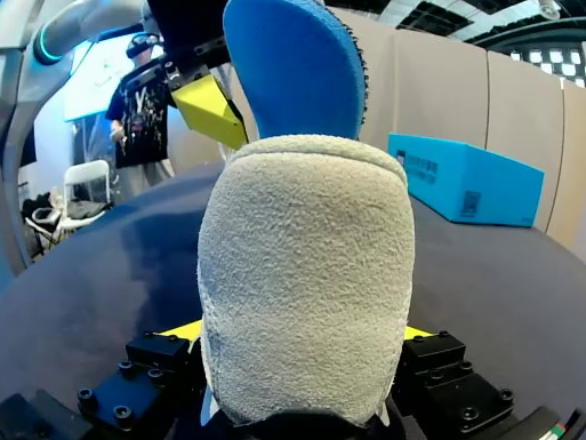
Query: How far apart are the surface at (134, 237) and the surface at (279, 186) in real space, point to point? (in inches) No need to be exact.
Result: 12 in
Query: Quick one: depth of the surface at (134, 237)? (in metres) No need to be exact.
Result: 0.27 m
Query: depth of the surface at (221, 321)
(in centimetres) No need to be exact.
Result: 6 cm
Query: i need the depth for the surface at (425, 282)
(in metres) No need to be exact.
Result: 0.20 m
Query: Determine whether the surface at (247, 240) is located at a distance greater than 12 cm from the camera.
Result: No
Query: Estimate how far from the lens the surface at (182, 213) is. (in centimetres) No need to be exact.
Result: 36 cm
